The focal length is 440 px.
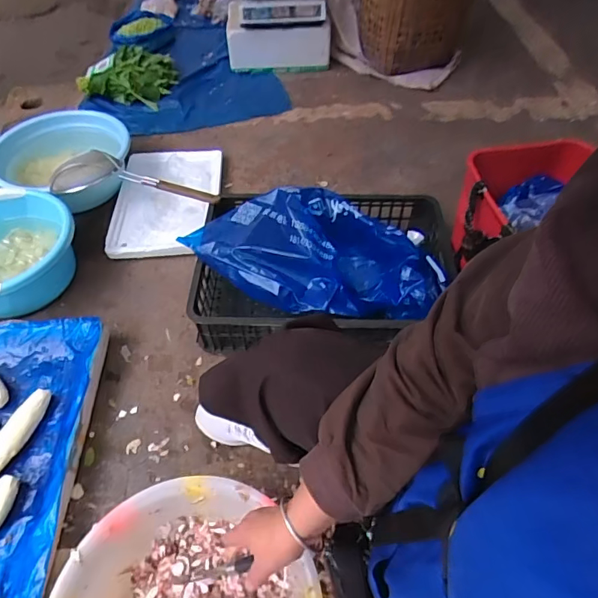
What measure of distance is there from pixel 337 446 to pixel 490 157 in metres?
0.745

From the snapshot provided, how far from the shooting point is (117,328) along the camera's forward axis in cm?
104.4

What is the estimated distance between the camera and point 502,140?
1.628 m

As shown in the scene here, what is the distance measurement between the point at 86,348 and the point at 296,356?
64.7cm

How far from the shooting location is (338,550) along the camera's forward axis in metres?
0.473

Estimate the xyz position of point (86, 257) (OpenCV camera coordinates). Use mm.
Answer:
(-593, -116, 1230)

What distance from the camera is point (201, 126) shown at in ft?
5.478

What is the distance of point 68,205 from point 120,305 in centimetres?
29.0

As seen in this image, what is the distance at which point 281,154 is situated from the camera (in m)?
1.474

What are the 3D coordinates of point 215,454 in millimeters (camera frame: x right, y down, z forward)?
(-165, 309, 876)

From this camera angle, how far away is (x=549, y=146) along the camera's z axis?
89.4 cm

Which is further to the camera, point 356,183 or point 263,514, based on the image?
point 356,183

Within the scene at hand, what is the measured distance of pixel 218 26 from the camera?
86.55 inches

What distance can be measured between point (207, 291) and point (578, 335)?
934 millimetres

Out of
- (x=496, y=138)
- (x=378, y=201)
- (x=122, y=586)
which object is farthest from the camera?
(x=496, y=138)

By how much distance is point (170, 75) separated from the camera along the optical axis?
5.796ft

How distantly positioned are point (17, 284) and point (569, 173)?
121.2 cm

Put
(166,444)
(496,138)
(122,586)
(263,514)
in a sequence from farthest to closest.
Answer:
1. (496,138)
2. (166,444)
3. (122,586)
4. (263,514)

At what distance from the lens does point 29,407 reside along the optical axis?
0.867 meters

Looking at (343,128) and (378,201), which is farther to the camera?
(343,128)

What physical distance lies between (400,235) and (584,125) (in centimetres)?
116.5

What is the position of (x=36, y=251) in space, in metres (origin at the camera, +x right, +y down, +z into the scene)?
(-0.669, -0.120, 1.127)

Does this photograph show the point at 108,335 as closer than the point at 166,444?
No
